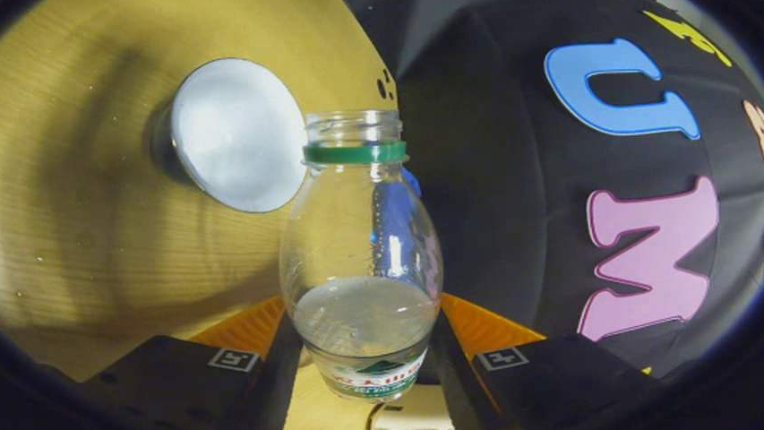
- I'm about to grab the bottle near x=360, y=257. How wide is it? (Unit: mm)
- 57 mm
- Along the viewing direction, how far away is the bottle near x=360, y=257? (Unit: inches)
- 4 in
